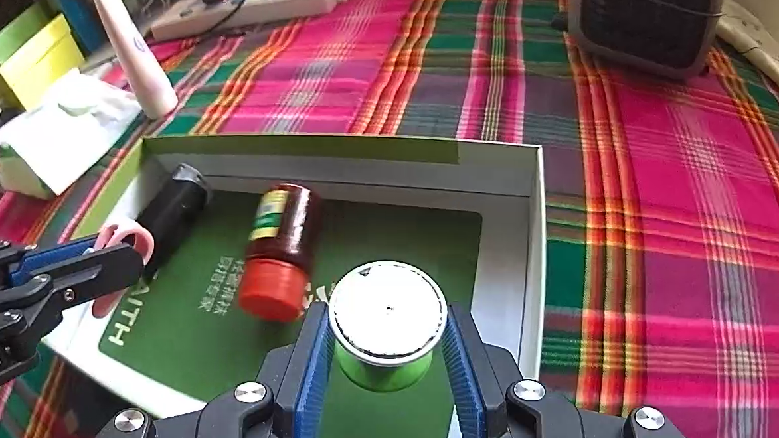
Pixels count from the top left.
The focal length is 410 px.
Operator: Nearer to camera: the green-and-white spool, or the plaid cloth @ (705, 288)?
Robot: The green-and-white spool.
Operator: Ignore everything else; how wide is the green-and-white spool, in cm?
Robot: About 3.2 cm.
